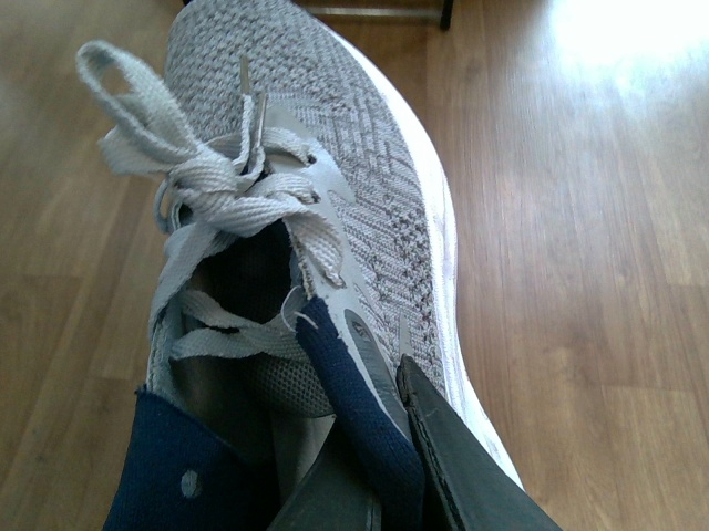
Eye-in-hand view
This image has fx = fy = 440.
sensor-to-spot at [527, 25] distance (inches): 32
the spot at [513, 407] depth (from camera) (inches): 20
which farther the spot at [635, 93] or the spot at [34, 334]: spot at [635, 93]
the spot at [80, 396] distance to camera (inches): 22
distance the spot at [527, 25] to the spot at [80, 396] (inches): 37
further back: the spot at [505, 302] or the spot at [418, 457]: spot at [505, 302]
